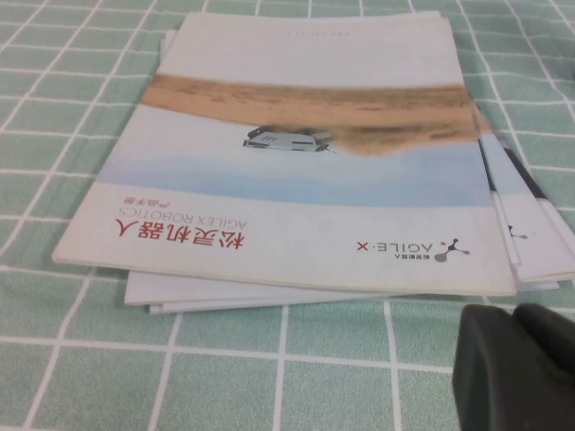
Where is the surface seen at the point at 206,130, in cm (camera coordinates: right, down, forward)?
(-5.6, -5.9, 39.9)

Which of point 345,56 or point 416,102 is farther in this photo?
point 345,56

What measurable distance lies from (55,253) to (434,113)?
0.850ft

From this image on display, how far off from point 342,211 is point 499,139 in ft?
0.44

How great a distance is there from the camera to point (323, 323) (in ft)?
0.92

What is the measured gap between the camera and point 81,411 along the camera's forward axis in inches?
9.81

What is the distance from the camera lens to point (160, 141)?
38.9 centimetres

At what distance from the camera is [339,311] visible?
28.4cm

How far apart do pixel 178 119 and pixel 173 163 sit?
51 mm

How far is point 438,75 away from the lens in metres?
0.44

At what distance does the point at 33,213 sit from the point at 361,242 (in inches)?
7.77

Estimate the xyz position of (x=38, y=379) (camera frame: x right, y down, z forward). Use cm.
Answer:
(-11.3, 7.4, 26.3)

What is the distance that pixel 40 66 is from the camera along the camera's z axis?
0.49 metres

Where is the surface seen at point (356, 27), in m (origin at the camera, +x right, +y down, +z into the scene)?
(0.061, -0.166, 0.513)

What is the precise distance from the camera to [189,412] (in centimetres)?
24.6

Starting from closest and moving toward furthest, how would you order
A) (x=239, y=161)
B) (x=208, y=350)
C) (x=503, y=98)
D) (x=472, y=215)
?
(x=208, y=350)
(x=472, y=215)
(x=239, y=161)
(x=503, y=98)

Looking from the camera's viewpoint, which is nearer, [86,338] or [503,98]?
[86,338]

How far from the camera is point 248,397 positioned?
0.822 ft

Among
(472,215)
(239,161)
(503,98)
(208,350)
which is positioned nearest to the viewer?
(208,350)

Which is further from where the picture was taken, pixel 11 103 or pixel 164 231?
pixel 11 103

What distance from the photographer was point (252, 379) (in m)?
0.26

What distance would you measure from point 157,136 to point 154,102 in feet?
0.15

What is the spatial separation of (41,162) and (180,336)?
0.606 feet
